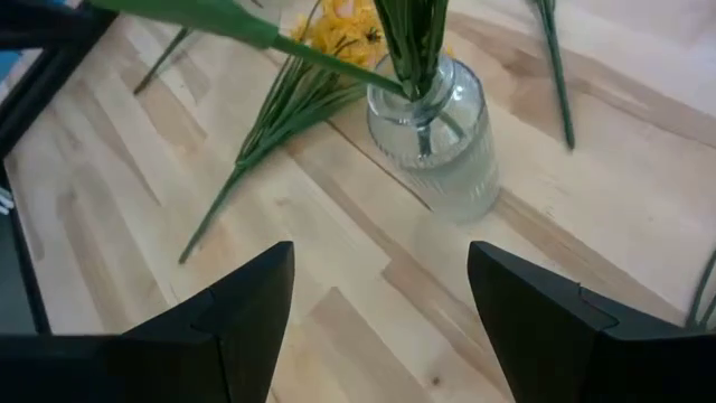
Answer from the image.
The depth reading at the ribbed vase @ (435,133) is 5.7in.
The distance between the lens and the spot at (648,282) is 7.7in.
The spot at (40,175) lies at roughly 19.8in from the camera.
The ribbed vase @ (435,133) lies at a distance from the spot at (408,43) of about 1.6in.
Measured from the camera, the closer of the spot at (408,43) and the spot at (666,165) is the spot at (408,43).
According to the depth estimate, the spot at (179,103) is 16.3in from the camera.
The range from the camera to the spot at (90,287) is 15.3in.
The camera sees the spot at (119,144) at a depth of 17.4in.
